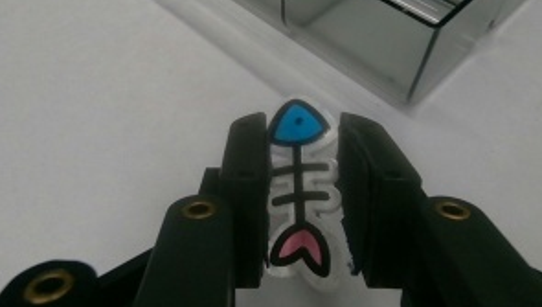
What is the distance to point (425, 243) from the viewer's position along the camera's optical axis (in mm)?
66

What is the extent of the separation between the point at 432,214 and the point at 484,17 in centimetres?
11.1

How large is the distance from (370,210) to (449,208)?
1.4cm

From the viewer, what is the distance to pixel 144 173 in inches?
5.45

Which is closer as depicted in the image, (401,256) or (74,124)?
(401,256)

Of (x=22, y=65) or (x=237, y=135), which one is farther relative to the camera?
(x=22, y=65)

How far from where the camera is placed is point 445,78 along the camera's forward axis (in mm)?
159

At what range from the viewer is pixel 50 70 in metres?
0.166

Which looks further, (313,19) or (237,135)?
(313,19)

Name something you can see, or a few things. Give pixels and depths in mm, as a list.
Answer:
- small fish-bone charm [300, 195]: 85 mm

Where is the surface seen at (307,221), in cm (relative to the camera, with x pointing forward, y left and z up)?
(8.2, -0.8, -1.4)

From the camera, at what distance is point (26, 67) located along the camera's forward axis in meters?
0.168

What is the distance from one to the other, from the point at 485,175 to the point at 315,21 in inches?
3.18

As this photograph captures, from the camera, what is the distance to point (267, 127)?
95 mm

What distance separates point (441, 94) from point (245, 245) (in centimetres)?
11.3

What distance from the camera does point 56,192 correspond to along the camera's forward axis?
13.6 cm

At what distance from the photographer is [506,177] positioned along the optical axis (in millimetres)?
134

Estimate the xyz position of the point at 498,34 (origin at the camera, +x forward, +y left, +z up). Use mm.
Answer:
(171, -100, 52)
